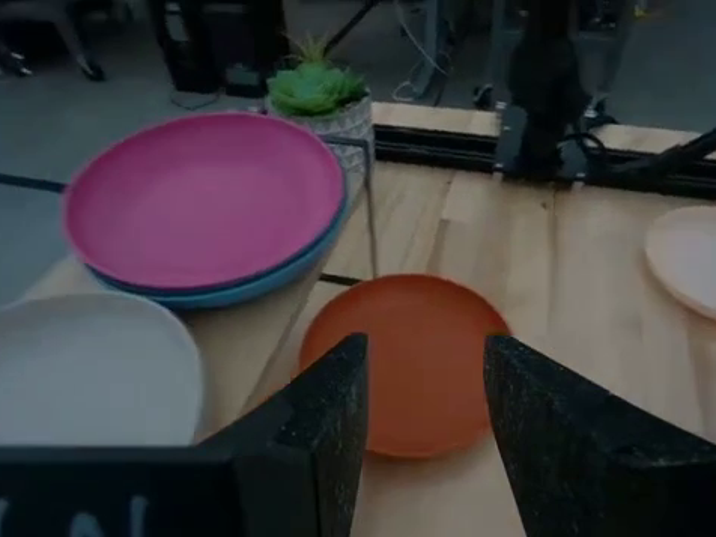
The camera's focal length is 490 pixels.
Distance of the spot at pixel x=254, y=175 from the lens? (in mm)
396 millimeters from the camera.
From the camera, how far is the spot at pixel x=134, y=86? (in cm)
The depth is 340.9 centimeters.
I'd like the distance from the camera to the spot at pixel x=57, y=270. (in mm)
Approximately 376 millimeters.
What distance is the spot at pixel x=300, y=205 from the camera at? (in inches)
I'd estimate 14.4 inches.
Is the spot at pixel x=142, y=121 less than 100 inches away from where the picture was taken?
no
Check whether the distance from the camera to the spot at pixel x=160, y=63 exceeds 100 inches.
yes
